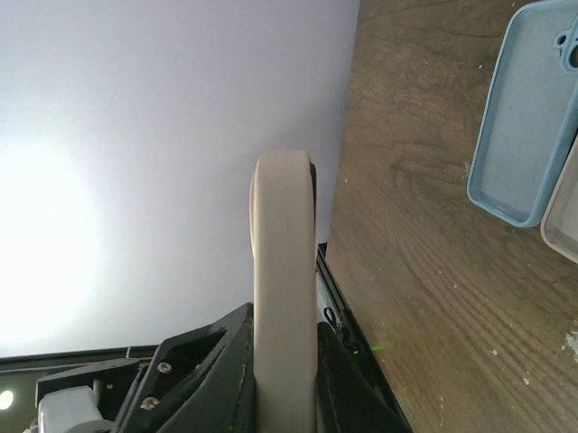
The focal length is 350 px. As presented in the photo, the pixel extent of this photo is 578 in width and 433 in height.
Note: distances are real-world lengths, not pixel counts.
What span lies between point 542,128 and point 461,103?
10.2 cm

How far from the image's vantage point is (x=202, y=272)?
81.7cm

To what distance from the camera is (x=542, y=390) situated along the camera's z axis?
0.841 ft

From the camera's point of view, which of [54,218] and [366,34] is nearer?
[366,34]

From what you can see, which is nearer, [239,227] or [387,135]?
[387,135]

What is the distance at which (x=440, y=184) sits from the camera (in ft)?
1.21

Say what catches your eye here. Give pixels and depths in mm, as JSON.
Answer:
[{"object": "case", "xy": [284, 271], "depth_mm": 72}]

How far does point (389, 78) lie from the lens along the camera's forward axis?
47.1 cm

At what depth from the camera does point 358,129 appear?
583 millimetres

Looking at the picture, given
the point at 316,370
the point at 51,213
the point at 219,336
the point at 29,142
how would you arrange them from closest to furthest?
the point at 316,370 → the point at 219,336 → the point at 29,142 → the point at 51,213

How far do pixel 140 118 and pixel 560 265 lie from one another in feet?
2.11

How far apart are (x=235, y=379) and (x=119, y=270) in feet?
2.61

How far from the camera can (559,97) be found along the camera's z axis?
232 millimetres

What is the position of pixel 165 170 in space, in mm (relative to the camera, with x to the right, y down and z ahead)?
(-238, -91, 690)

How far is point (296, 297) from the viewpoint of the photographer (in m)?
0.07

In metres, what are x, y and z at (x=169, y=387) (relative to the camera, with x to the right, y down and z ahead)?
(-0.059, 0.085, 0.174)

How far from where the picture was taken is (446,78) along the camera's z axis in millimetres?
354

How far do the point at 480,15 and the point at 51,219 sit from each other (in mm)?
764
